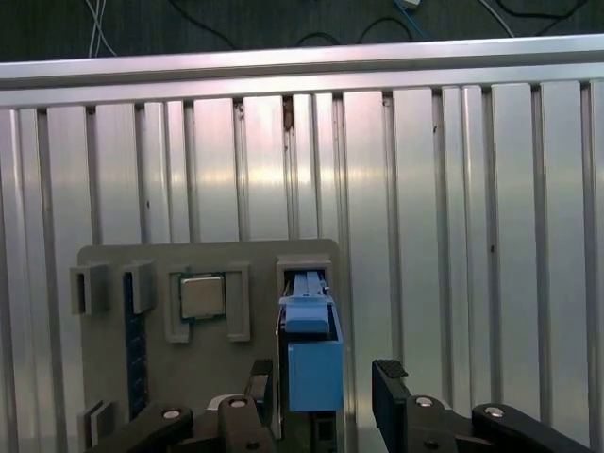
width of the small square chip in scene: 3 cm.
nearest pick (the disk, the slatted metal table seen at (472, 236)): The disk.
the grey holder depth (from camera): 29 cm.
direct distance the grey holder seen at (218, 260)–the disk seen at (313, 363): 17 cm.
